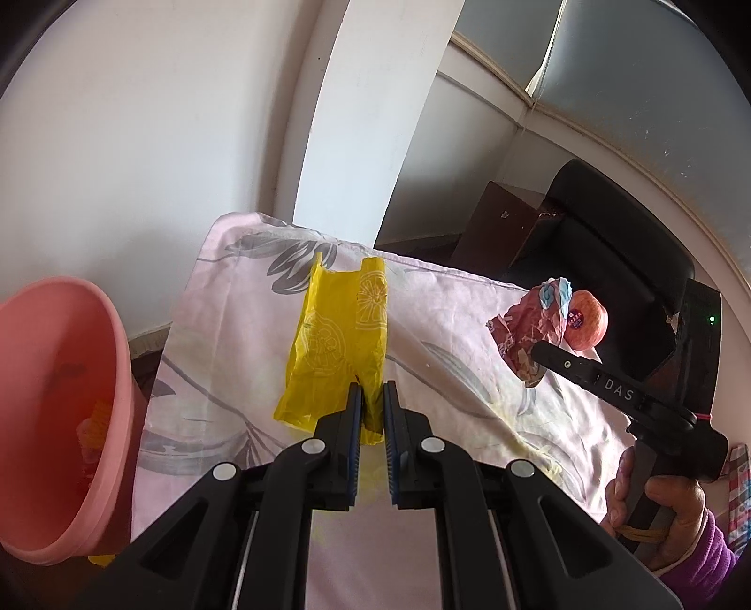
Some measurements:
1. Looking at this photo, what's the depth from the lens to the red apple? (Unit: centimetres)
The camera sees the red apple at a depth of 30.0 cm.
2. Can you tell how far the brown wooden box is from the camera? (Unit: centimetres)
The scene depth at the brown wooden box is 71.6 cm.
